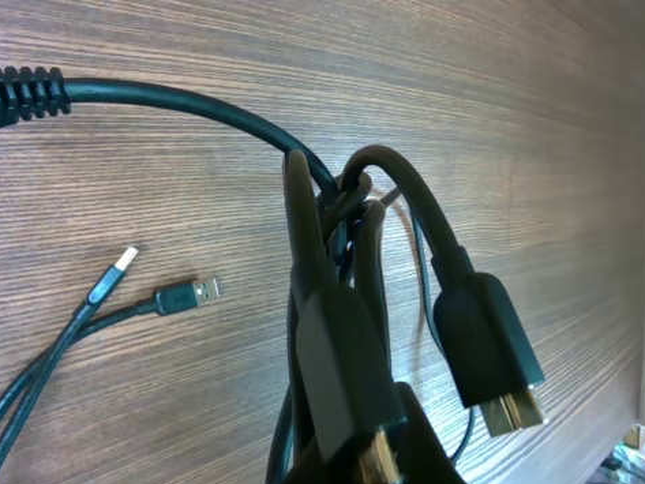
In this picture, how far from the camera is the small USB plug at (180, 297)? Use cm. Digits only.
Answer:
23.2
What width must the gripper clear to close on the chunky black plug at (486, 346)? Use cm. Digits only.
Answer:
1.6
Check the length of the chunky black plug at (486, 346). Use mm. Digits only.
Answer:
29
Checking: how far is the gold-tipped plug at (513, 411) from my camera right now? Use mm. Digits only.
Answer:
79
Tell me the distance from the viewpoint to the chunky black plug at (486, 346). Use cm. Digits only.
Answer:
8.2
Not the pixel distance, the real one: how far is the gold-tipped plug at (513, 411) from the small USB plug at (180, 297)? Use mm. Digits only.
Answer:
200
